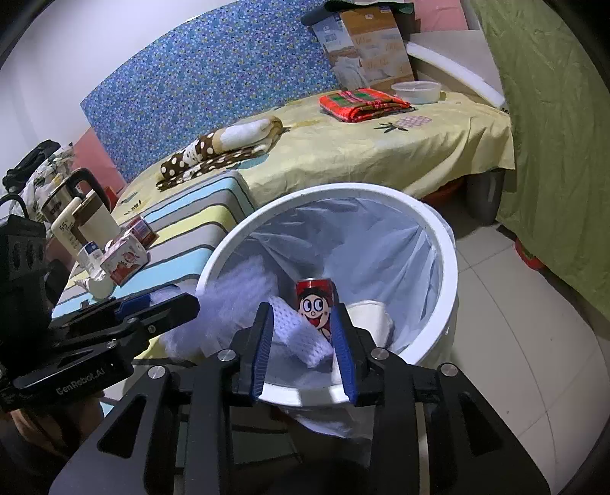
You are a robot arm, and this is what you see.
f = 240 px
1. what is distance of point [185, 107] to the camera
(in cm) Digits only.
112.9
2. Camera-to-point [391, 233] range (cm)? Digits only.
23.9
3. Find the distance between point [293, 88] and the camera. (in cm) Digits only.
116.9
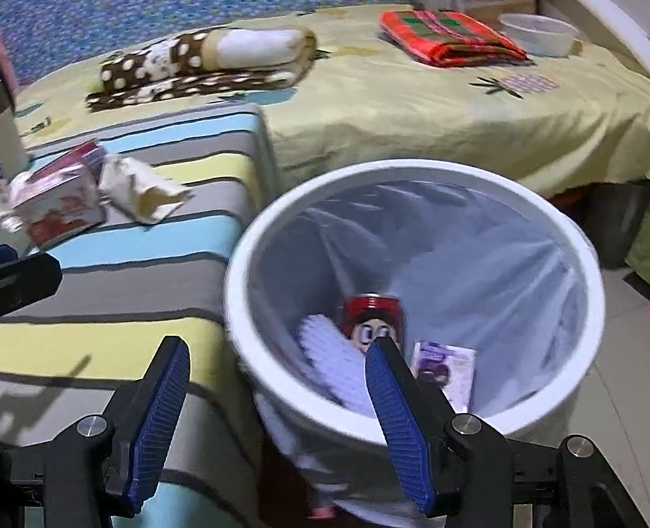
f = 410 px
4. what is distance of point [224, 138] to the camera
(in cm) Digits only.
41.1
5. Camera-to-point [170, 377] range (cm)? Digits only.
9.6
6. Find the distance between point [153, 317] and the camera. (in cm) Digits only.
23.5
